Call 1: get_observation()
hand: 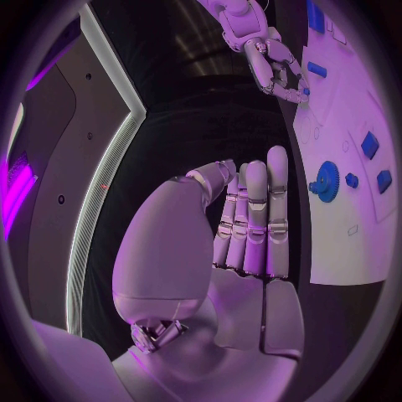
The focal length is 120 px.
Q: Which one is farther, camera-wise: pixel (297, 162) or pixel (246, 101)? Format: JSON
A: {"estimate": "pixel (246, 101)"}
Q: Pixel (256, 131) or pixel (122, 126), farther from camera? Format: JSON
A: {"estimate": "pixel (122, 126)"}
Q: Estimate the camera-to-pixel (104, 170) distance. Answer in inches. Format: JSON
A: {"estimate_in": 39.6}
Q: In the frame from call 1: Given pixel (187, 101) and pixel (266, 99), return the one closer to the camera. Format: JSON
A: {"estimate": "pixel (266, 99)"}
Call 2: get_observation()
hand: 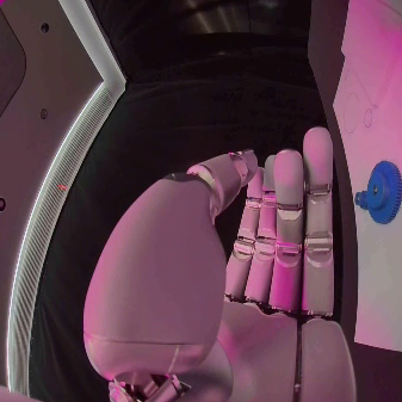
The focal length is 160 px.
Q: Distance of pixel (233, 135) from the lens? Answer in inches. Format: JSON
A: {"estimate_in": 31.2}
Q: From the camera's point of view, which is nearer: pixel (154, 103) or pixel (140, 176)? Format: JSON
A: {"estimate": "pixel (140, 176)"}
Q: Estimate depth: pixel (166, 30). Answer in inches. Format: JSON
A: {"estimate_in": 39.3}
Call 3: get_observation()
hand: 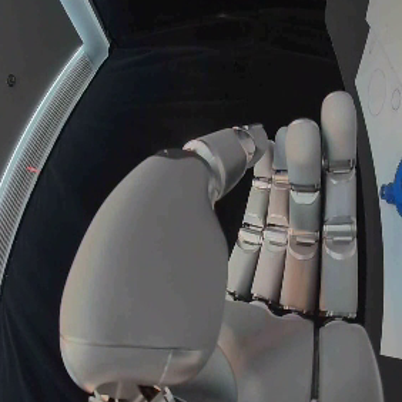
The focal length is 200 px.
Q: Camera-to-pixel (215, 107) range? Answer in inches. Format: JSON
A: {"estimate_in": 32.6}
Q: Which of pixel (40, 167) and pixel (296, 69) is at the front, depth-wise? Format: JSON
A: {"estimate": "pixel (296, 69)"}
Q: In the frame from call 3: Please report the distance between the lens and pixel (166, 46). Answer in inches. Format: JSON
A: {"estimate_in": 42.5}
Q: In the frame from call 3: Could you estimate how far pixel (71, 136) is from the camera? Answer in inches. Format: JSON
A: {"estimate_in": 42.2}
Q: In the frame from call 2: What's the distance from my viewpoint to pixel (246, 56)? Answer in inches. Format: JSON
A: {"estimate_in": 38.5}
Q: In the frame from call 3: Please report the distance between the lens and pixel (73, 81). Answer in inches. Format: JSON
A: {"estimate_in": 45.1}
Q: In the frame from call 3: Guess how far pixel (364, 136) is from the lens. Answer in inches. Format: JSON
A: {"estimate_in": 10.8}
